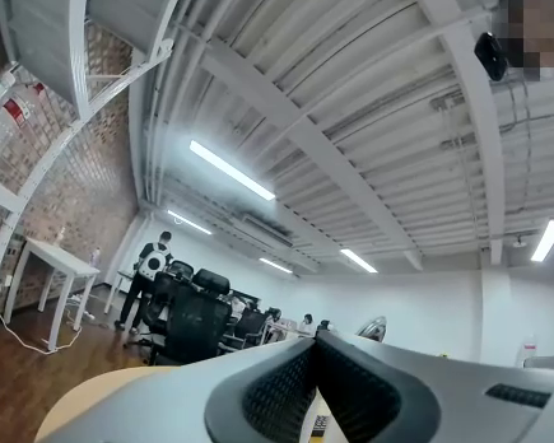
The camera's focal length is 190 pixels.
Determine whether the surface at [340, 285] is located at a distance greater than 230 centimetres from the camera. yes
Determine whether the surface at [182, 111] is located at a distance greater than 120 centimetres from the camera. yes
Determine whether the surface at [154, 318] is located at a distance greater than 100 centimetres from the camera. yes
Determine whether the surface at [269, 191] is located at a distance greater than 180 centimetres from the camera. yes
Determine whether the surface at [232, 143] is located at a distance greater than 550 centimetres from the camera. no
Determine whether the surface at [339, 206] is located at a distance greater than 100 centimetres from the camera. yes
